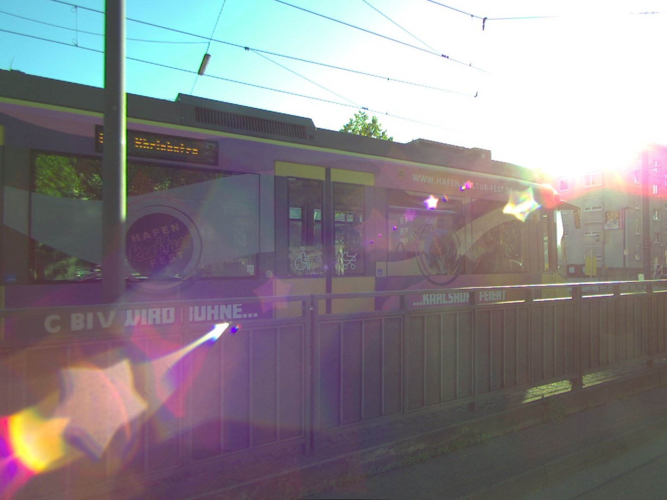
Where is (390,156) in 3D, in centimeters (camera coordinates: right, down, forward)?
(89, -139, 636)

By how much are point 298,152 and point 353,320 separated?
2329mm

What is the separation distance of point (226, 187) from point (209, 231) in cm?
55

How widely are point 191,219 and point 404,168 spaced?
3.23 m

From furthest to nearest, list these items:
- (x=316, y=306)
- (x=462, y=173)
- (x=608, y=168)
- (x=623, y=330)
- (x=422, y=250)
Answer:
(x=608, y=168), (x=462, y=173), (x=422, y=250), (x=316, y=306), (x=623, y=330)

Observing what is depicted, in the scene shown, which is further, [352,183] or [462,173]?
[462,173]

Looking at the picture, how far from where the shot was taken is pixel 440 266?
663cm

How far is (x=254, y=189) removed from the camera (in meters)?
5.12

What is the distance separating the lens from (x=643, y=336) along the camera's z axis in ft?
15.0

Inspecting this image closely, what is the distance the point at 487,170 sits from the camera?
24.5 ft

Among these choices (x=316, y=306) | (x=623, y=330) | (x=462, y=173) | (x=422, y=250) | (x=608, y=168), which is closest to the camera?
(x=623, y=330)

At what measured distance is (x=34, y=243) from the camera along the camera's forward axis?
4.05 m

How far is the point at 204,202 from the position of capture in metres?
4.83

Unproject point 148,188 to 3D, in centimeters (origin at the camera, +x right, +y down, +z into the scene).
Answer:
(-201, -64, 453)

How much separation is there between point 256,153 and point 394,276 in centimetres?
262

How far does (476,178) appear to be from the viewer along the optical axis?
7046mm

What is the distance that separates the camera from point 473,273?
22.8ft

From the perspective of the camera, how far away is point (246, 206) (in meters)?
5.06

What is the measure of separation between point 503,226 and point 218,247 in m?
7.37

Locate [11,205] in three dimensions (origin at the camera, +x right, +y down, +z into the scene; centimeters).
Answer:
(-303, -40, 396)

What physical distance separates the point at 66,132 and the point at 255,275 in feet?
7.86

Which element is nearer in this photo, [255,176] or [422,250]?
[255,176]

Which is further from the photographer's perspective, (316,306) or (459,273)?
(459,273)
